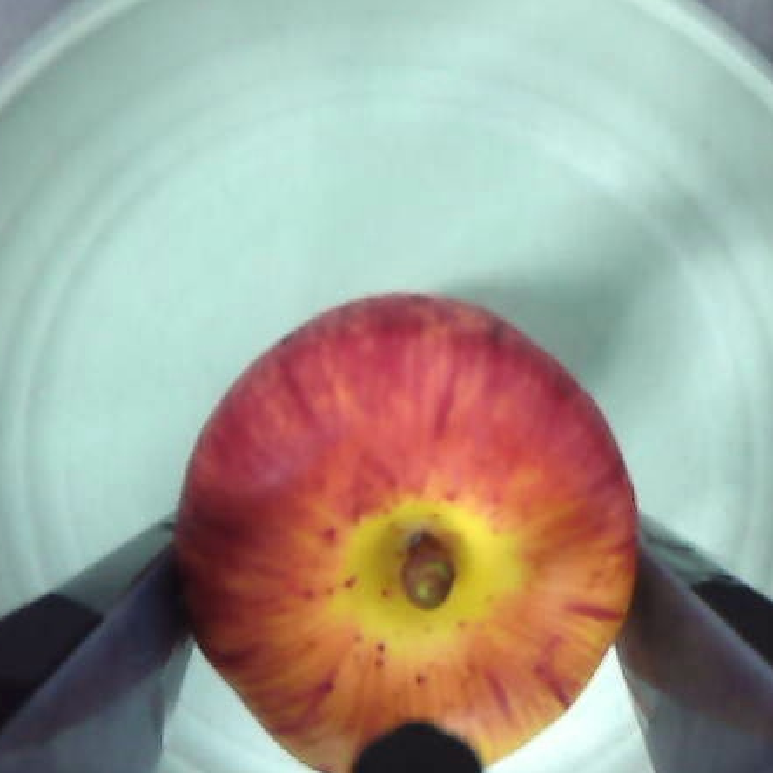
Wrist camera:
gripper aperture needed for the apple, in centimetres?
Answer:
I'd say 6.3 centimeters.
